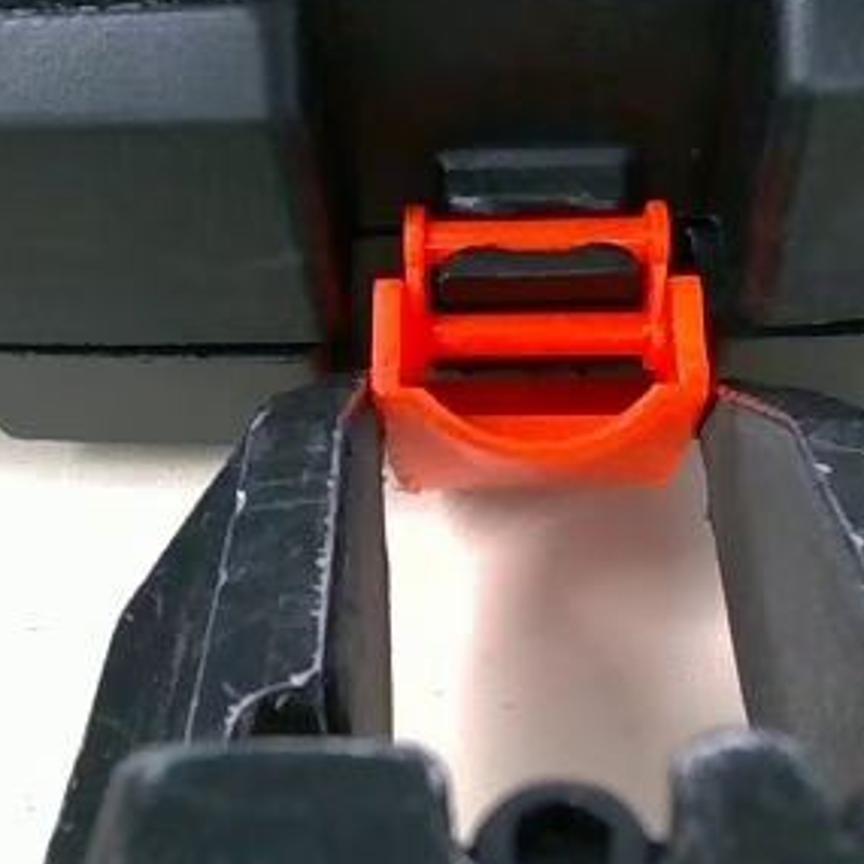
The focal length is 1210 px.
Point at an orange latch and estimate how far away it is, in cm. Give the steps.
Pixel: (504, 389)
Endpoints: (373, 349), (704, 345)
Apparent span = sqrt((704 - 373)^2 + (349 - 345)^2) = 331 px
Physical span: about 2.8 cm
Depth = focal length * physical span / apparent span = 1210 * 2.8 / 331 = 10.2 cm
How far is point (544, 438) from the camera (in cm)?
10.6
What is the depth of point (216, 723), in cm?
6.1
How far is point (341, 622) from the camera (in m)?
0.07
